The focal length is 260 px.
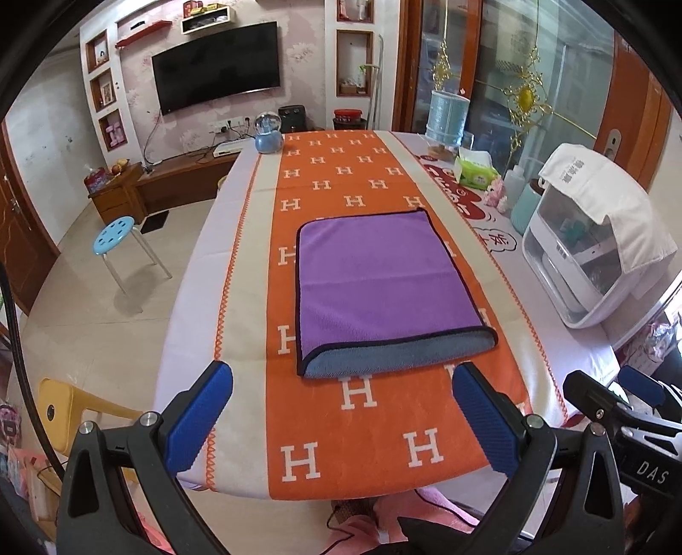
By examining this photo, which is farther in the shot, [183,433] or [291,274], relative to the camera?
[291,274]

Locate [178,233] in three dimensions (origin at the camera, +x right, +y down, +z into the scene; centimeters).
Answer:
(-124.6, -42.7, 173.2)

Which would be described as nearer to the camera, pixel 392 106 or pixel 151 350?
pixel 151 350

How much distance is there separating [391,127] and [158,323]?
80.17 inches

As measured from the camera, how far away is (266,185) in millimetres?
656

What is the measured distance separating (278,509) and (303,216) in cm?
101.2

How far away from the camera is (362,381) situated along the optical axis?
0.329 metres

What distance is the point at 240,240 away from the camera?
1.668 ft

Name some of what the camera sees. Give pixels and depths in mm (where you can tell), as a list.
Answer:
- blue stool (114,229)
- orange table runner (366,409): 303 mm

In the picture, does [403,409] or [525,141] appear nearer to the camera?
[403,409]

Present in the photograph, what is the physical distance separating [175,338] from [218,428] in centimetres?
16.8

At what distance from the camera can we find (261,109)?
1.816 m

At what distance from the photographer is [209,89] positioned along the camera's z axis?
4.972 feet

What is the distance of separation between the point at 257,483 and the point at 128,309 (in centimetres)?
164.7

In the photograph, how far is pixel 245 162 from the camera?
778mm

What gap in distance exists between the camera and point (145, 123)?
5.140ft

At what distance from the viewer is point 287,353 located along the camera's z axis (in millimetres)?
353

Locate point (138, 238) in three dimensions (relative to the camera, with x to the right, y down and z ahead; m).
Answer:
(-1.243, -0.309, 1.255)
